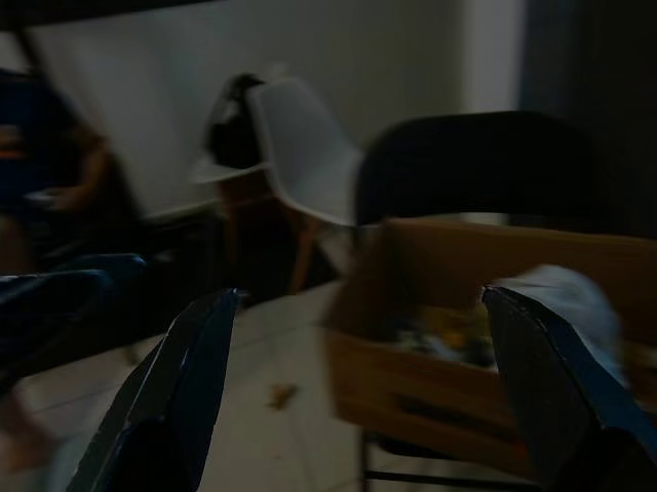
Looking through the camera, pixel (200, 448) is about 7.9 cm away.
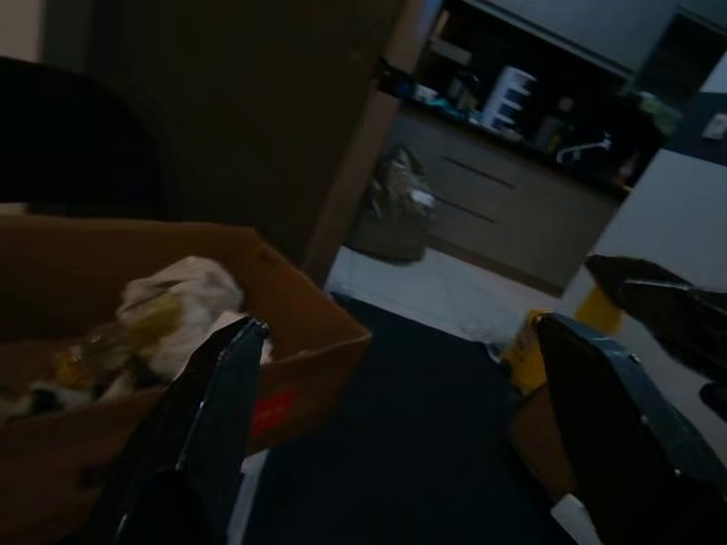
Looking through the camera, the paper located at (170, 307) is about 52.3 cm away.
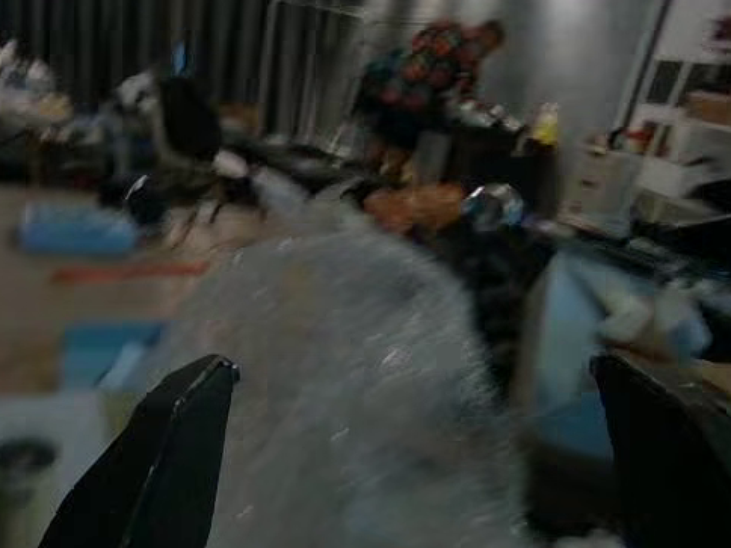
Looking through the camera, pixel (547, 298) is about 36.0 cm away.
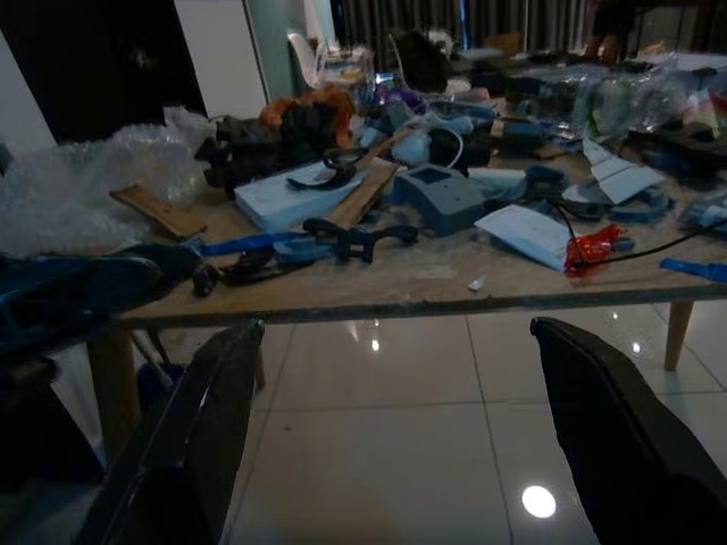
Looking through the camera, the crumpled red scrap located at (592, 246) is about 40.2 cm away.
